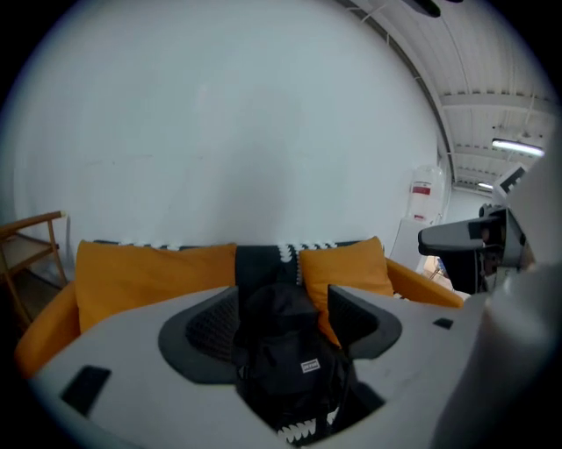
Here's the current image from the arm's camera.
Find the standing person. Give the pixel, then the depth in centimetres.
no standing person visible
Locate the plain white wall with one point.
(228, 132)
